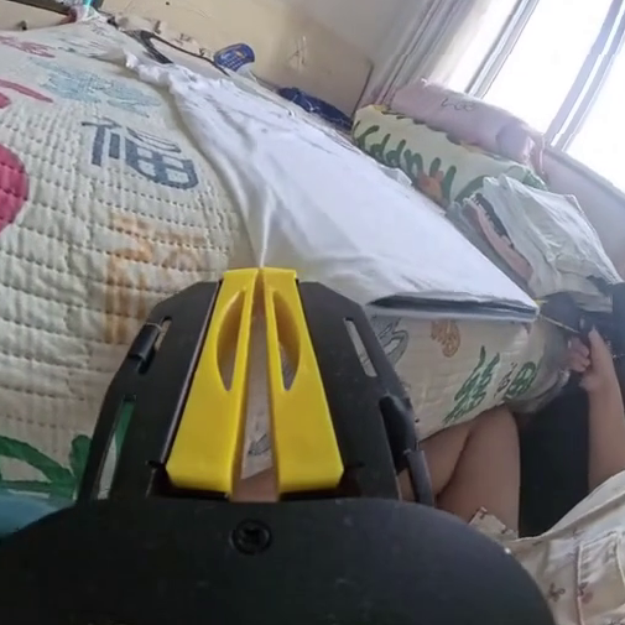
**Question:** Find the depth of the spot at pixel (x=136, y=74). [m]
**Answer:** 0.372 m

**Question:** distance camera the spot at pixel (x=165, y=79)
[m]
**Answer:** 0.386 m

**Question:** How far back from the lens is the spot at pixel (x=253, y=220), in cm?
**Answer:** 21.3 cm

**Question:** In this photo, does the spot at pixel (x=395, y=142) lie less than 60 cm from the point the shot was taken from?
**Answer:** no

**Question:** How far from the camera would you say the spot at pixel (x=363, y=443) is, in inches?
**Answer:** 2.8 in

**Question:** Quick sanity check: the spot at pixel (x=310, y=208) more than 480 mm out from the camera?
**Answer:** no

